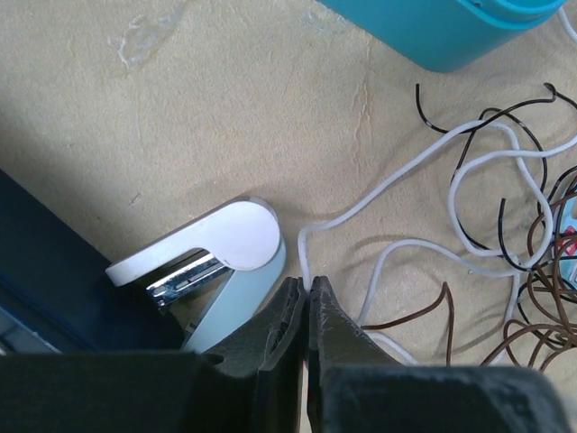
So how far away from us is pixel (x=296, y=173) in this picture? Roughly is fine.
17 cm
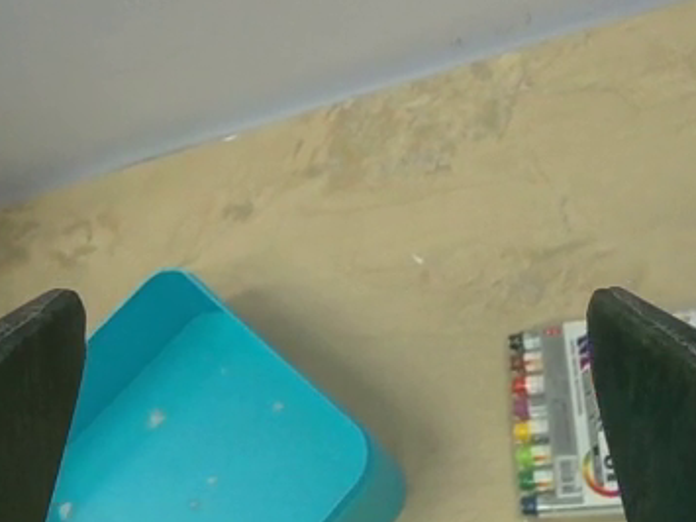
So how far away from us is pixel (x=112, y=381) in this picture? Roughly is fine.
51 cm
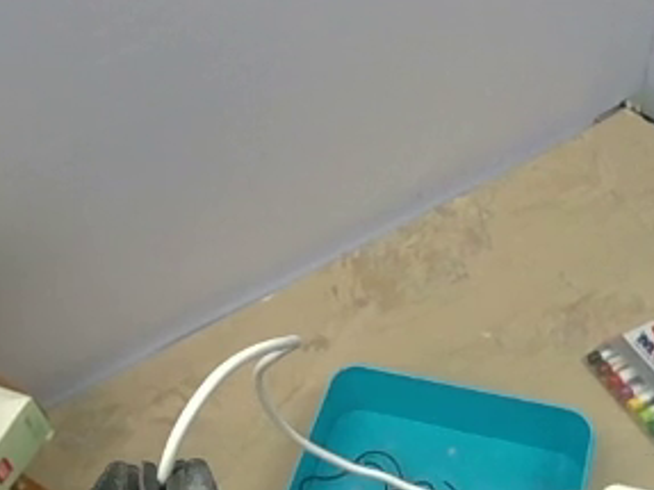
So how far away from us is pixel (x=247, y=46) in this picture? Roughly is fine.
70 cm
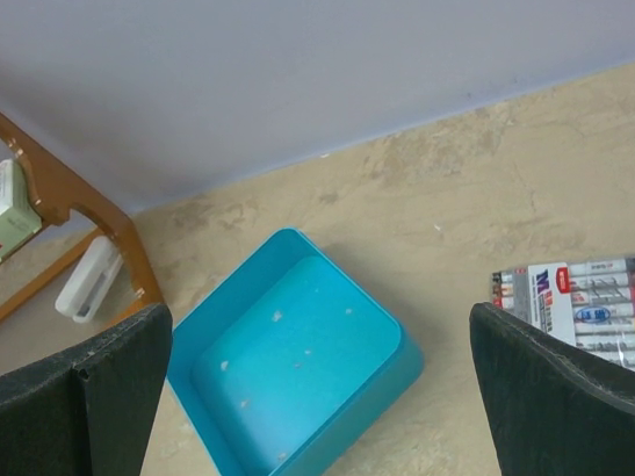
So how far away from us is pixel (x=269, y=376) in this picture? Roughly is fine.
47 cm
